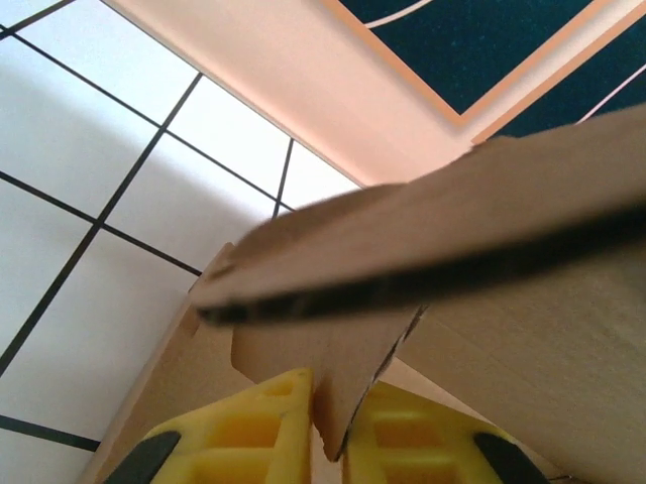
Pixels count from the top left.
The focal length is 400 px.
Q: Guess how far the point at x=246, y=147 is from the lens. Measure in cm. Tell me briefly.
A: Around 33.4 cm.
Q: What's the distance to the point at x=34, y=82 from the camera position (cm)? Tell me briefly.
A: The depth is 23.3 cm.
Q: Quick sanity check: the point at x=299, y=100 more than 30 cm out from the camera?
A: yes
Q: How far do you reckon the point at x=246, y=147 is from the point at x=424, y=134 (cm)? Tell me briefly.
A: That's roughly 19.8 cm.
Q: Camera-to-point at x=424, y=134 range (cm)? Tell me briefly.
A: Close to 42.5 cm.
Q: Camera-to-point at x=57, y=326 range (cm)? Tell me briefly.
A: 17.3 cm or so.
